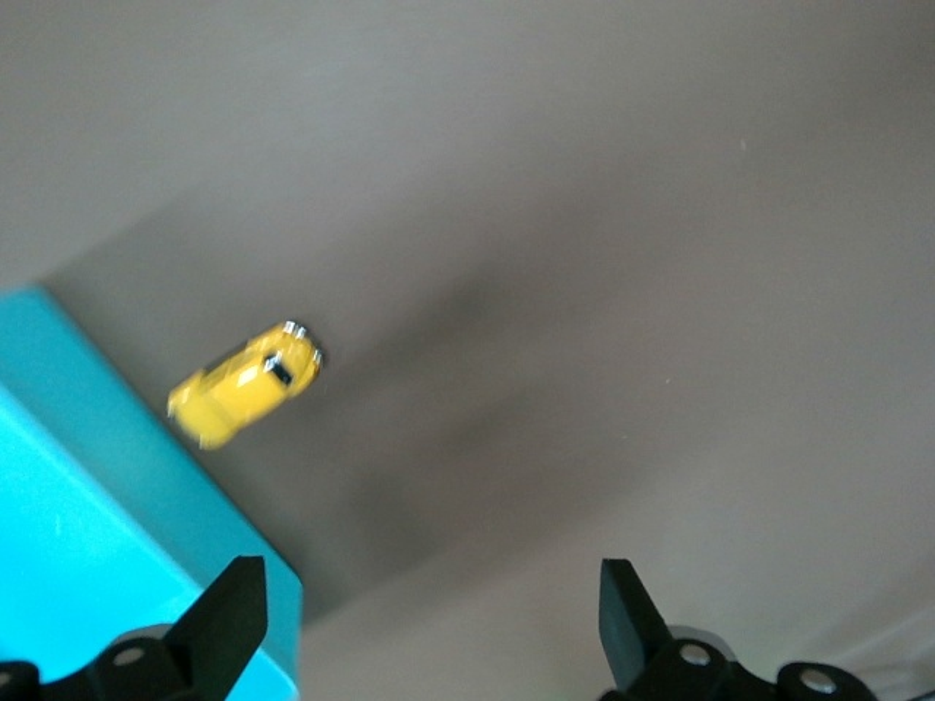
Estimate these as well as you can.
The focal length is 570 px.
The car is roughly 0.046 meters across.
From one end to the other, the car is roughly 0.111 meters.
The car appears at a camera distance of 0.369 meters.
